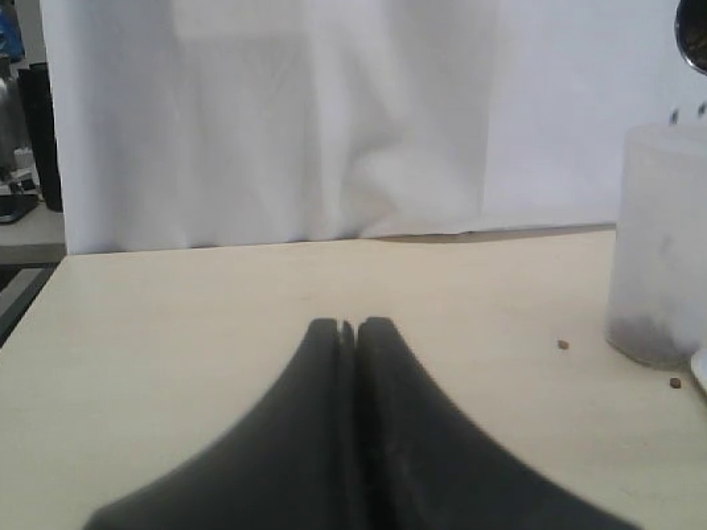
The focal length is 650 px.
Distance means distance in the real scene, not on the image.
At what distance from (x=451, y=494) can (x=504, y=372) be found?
459 millimetres

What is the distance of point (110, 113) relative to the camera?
2.134 feet

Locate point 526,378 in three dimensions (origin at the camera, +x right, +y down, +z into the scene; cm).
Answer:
(13.1, 8.5, 49.8)

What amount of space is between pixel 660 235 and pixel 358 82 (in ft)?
1.048

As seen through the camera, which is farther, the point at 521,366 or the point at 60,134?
the point at 60,134

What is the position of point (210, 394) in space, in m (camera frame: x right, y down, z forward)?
(-0.106, 0.096, 0.493)

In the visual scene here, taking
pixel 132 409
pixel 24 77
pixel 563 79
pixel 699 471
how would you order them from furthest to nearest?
pixel 24 77 → pixel 563 79 → pixel 132 409 → pixel 699 471

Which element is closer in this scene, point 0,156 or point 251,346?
point 251,346

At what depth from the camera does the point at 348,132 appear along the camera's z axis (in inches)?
26.23

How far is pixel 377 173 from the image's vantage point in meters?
0.687

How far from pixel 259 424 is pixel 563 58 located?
0.644 metres

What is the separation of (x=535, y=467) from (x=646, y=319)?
0.160 metres

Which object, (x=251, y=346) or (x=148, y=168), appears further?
(x=148, y=168)

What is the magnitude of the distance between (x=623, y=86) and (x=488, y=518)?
2.265ft

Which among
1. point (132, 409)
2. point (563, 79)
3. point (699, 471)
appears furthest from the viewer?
point (563, 79)

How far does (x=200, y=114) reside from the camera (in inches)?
25.73

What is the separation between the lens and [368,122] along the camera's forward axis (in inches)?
25.97

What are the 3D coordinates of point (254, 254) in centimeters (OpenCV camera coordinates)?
(-10.8, -1.2, 70.8)

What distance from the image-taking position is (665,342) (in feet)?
1.632

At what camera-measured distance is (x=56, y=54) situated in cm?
61.8

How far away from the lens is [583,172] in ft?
2.283

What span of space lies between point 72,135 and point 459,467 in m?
0.678

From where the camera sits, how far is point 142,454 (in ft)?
1.448
